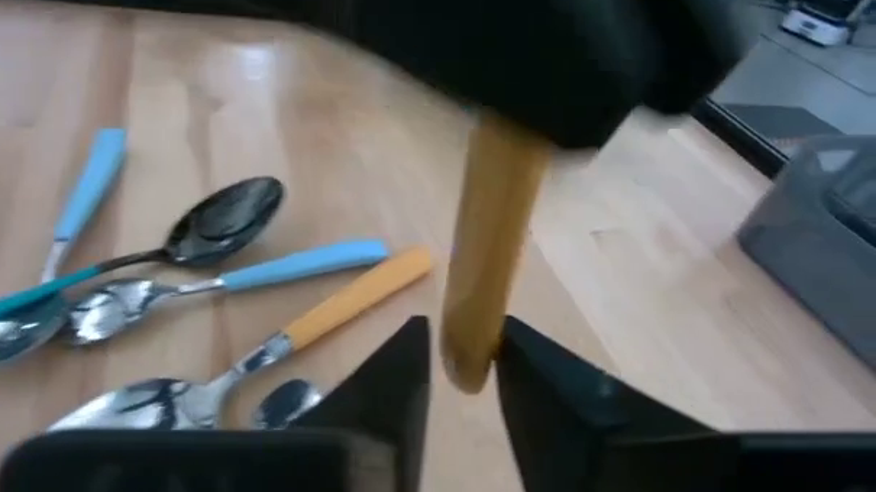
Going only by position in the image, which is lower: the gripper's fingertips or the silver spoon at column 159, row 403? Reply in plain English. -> The silver spoon at column 159, row 403 is lower in the image.
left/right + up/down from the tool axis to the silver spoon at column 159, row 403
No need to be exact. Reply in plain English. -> In the wrist camera view, aligning the jaws with the silver spoon at column 159, row 403 takes a move of 103 mm left and 54 mm down.
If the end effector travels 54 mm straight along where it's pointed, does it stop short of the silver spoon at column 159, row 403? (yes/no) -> No.
